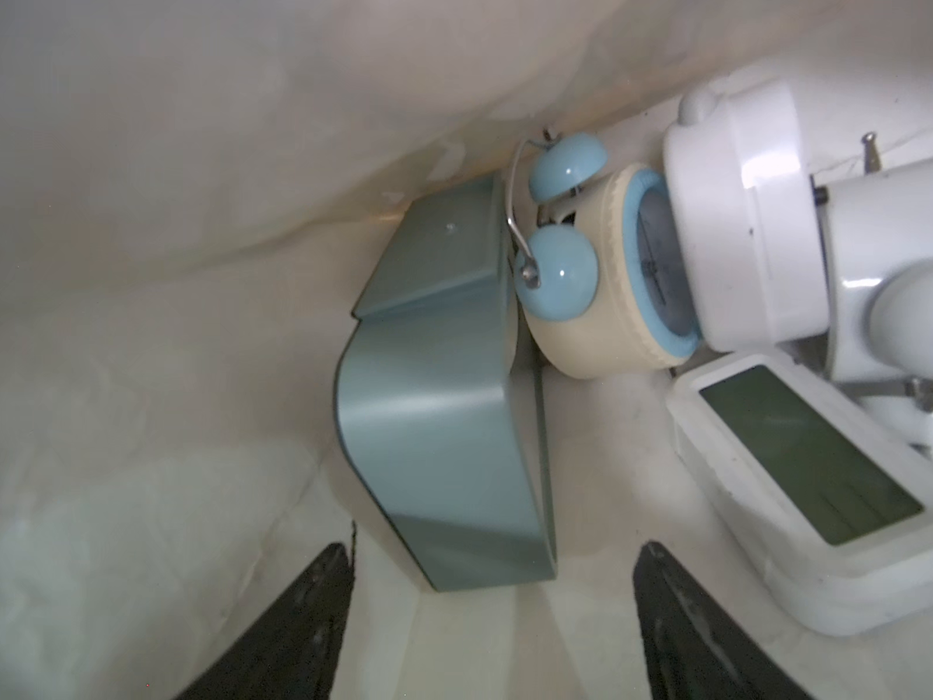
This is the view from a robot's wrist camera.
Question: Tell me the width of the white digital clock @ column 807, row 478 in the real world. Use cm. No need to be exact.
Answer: 6

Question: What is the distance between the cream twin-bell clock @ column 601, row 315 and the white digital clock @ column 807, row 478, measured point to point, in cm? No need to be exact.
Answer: 8

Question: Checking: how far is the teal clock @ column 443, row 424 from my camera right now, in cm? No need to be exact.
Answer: 9

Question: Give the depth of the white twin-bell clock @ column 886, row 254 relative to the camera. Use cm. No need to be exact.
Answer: 13

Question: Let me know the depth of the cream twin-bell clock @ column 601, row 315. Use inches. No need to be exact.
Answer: 6

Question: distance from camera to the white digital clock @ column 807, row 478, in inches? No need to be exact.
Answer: 5

